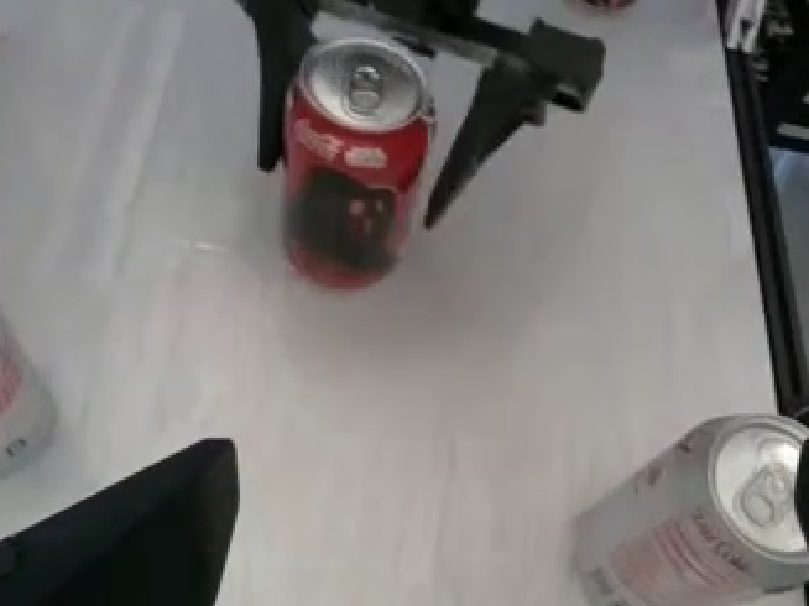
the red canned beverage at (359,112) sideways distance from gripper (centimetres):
4.1 to the left
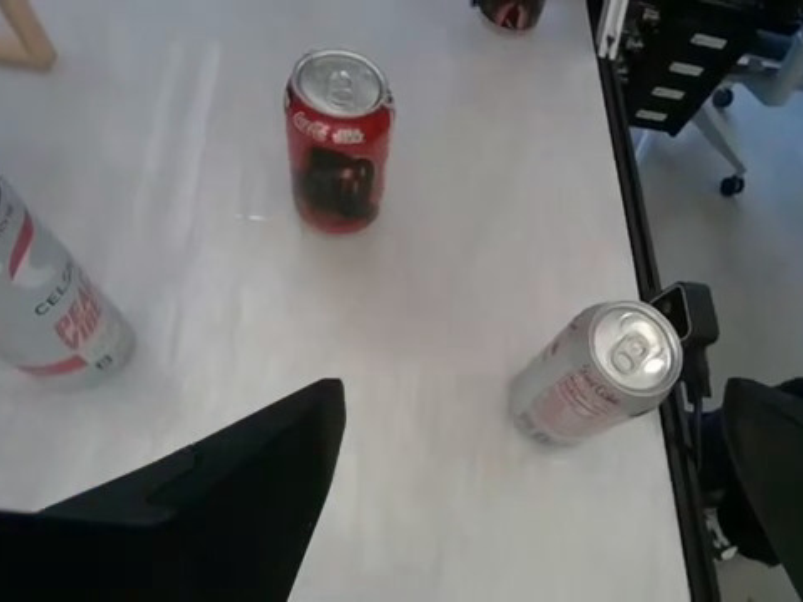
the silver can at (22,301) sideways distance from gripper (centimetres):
20.7 to the left
